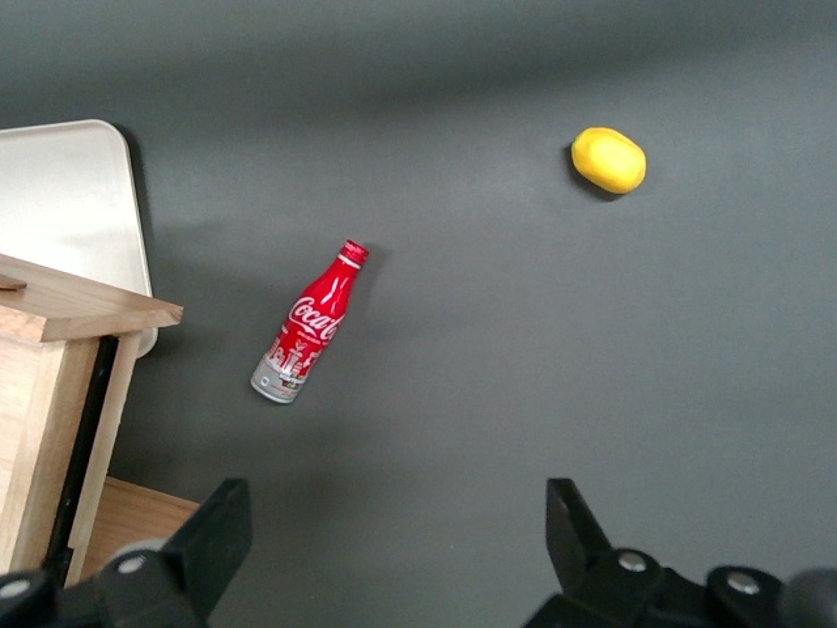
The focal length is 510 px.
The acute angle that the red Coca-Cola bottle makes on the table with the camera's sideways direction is 58°.
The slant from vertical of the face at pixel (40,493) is 5°.
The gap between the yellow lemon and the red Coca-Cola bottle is 23.7cm.
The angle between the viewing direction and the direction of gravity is 7°.
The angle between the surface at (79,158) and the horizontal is 1°.
